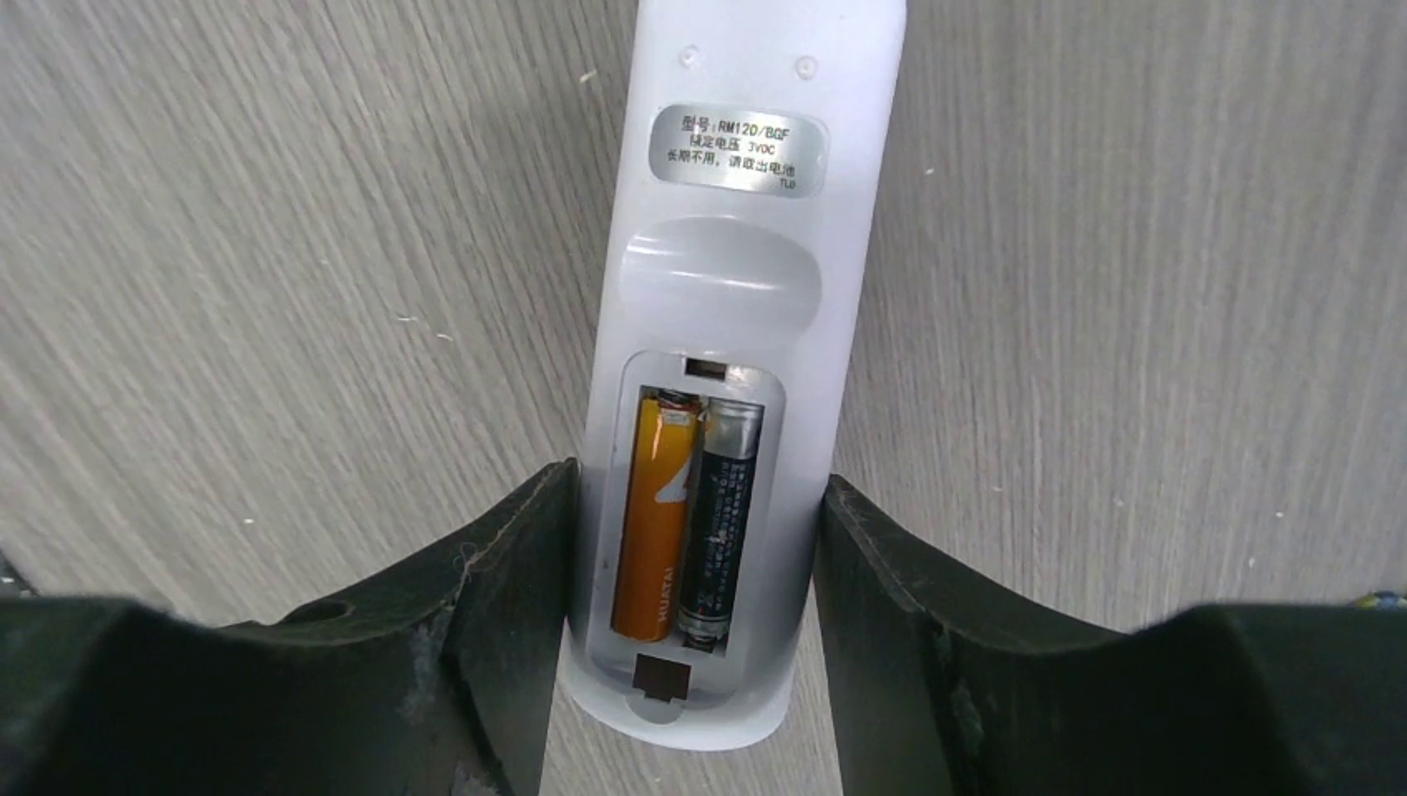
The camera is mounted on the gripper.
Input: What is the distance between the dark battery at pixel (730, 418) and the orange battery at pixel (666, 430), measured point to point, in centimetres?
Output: 1.1 cm.
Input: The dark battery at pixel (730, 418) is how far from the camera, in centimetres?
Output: 11.7 cm.
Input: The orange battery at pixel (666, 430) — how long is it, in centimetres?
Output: 4.3 cm.
